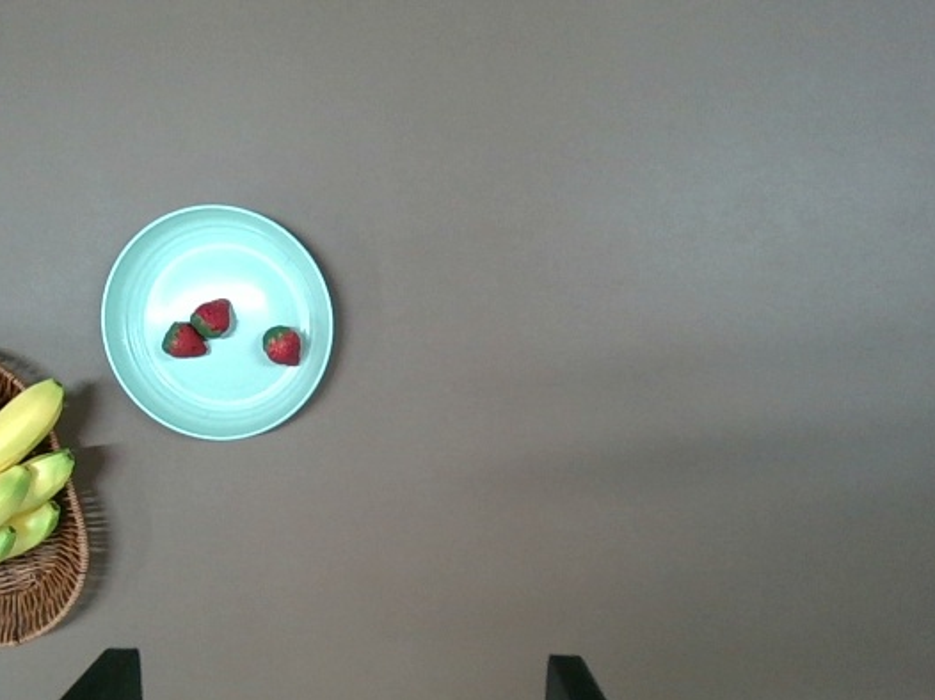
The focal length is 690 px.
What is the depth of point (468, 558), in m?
0.643
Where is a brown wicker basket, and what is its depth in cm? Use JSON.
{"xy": [9, 604], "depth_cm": 64.2}
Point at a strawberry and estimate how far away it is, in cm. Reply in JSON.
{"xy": [281, 342], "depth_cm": 58.0}
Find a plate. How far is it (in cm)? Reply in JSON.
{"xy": [207, 253], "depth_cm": 59.4}
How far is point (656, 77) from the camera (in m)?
0.573
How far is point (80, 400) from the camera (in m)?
0.622
